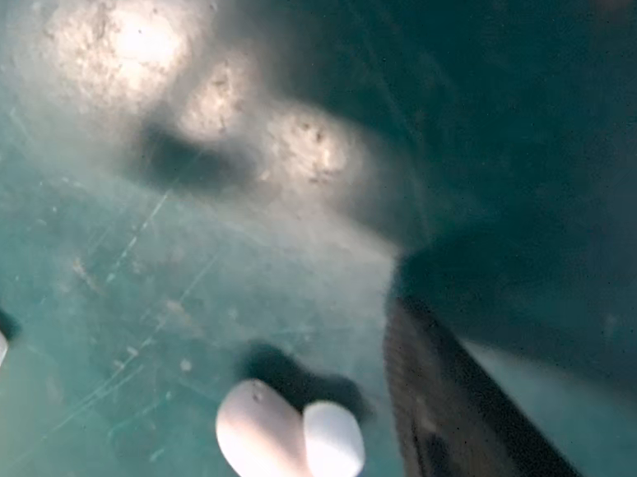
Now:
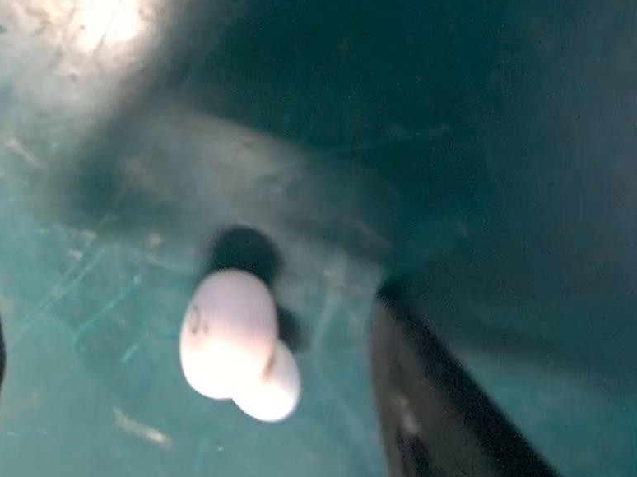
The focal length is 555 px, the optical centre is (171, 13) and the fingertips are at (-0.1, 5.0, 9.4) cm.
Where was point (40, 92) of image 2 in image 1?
[104, 234]
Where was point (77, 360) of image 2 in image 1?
[111, 453]
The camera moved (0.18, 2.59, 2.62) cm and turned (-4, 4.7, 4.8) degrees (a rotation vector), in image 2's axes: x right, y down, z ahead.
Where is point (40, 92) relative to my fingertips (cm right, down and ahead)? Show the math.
Match in image 1: (104, 234)
Lens distortion: small, but non-square pixels can throw off triangulation
Depth ~ 9.8 cm
Right of the camera = (x - centre x) * depth / focal length = (40 - 171) * 9.8 / 555 = -2.3 cm
Down from the camera = (y - centre y) * depth / focal length = (92 - 13) * 9.8 / 555 = 1.4 cm
From the fingertips = (right, down, depth) - fingertips = (-2.3, 1.4, 9.8) - (-0.1, 5.0, 9.4) = (-2.2, -3.6, 0.4) cm
Between the fingers? no
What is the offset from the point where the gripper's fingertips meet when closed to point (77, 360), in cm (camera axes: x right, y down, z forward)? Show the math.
Match in image 1: (111, 453)
Lens distortion: small, but non-square pixels can throw off triangulation
Depth ~ 12.7 cm
Right of the camera ~ -2.1 cm
Down from the camera ~ 7.5 cm
From the fingertips = (right, down, depth) - fingertips = (-2.1, 7.5, 12.7) - (-0.1, 5.0, 9.4) = (-2.0, 2.5, 3.3) cm
Between the fingers? no
